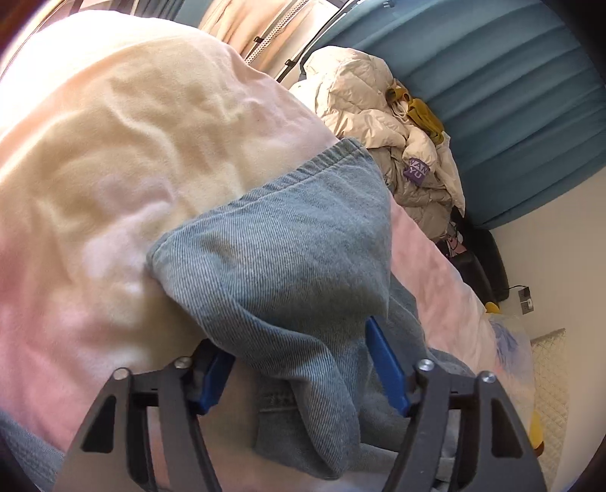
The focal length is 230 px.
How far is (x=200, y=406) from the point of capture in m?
0.061

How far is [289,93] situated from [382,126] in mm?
570

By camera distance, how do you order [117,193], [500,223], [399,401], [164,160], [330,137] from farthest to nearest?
[500,223] > [330,137] > [164,160] > [117,193] > [399,401]

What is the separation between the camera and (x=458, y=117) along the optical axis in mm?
849

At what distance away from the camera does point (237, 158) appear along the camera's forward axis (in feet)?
0.487

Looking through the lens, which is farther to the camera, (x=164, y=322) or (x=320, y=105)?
(x=320, y=105)

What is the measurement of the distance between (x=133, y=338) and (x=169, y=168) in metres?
0.094

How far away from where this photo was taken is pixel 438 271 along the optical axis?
32.2 cm

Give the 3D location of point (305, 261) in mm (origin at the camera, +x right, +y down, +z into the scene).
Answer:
(2, 2, 97)

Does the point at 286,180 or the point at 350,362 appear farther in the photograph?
the point at 286,180

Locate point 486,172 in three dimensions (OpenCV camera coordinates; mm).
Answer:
(1162, -535, 1043)

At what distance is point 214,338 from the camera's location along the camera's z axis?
78 millimetres

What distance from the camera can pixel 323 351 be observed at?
9.5cm

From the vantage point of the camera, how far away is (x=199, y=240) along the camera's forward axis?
89mm

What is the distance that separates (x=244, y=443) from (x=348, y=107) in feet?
2.548

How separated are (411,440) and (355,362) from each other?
0.067 m

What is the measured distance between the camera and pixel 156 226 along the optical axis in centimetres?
10.2

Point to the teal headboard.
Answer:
[492, 94]
